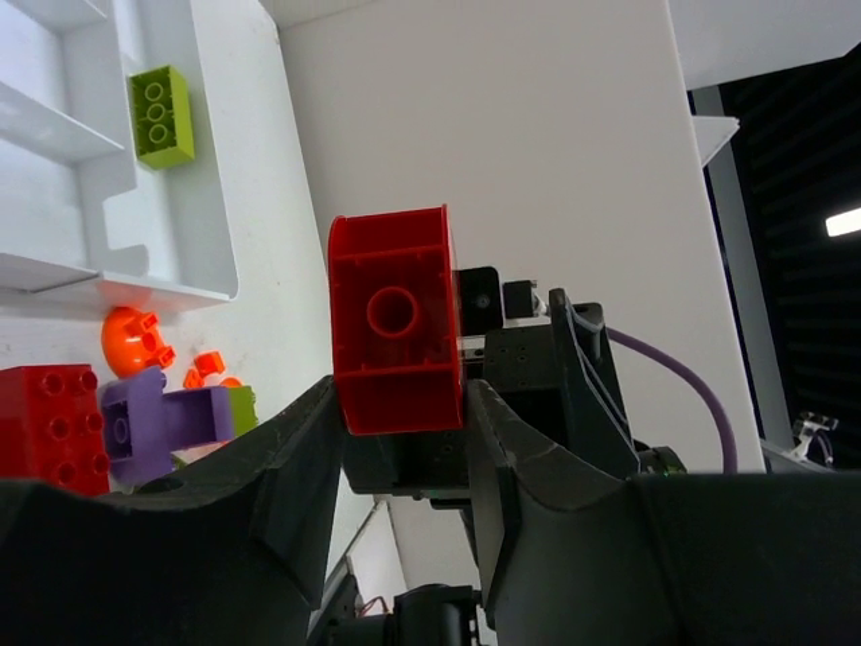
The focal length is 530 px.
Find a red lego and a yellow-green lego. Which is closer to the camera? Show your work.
Red lego: at (398, 377), depth: about 13.7 cm
Yellow-green lego: at (159, 90), depth: about 37.1 cm
Comparison: 13.7 < 37.1
Answer: red lego
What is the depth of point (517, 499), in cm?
7.0
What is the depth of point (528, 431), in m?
0.101
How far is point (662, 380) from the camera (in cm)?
73.2
